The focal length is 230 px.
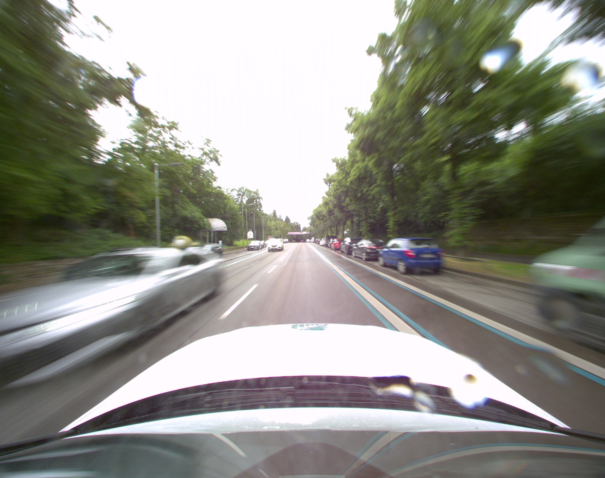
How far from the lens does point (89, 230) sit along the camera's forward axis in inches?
704

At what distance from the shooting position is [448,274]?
8875 millimetres

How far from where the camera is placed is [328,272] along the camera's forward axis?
9.96 m

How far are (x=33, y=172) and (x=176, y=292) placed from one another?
7000 millimetres

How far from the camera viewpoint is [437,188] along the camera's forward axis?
63.5 feet

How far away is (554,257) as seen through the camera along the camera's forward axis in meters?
3.46

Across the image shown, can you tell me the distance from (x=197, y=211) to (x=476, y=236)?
2771 cm

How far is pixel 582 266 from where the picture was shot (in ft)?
10.2

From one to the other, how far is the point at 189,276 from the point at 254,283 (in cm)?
319

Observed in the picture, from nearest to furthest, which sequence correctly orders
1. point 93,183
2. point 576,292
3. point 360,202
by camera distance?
point 576,292 < point 93,183 < point 360,202

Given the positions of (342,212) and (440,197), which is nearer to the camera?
(440,197)

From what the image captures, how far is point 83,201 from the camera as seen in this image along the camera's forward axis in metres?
14.4

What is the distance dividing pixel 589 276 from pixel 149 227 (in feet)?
104

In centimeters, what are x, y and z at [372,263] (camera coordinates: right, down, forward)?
(376, 147, 1298)

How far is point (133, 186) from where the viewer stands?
548 inches

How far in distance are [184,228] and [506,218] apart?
29588 millimetres

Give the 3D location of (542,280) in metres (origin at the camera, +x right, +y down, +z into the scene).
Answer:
(3.75, 0.68, 3.60)

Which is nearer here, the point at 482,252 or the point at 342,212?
the point at 482,252

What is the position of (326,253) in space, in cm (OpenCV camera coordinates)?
(192, 152, 2179)

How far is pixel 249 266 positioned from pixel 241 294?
7280mm

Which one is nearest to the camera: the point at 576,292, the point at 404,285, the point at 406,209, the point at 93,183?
the point at 576,292

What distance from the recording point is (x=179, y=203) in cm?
2852
